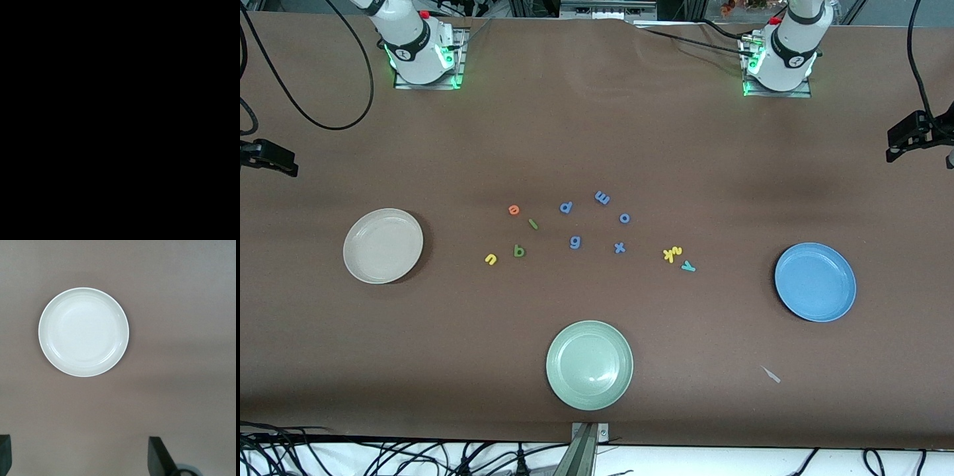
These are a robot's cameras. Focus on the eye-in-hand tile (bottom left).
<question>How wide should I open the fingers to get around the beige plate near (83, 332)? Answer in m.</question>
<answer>Roughly 0.199 meters.</answer>
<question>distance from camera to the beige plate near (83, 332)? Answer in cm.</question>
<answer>Approximately 52.8 centimeters.</answer>
